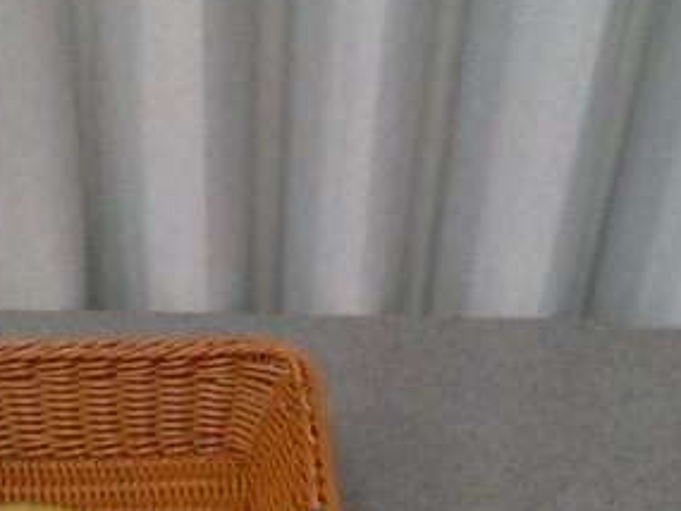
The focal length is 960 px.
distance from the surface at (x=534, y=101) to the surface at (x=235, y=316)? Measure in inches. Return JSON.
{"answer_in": 10.2}
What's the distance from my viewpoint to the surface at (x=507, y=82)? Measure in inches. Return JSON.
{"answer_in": 26.0}
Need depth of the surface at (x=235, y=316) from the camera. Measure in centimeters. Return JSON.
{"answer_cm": 70.9}
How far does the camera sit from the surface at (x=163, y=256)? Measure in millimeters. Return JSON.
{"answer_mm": 693}
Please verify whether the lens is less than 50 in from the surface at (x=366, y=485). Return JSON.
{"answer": true}
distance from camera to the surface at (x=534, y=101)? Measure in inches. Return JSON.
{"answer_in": 25.9}
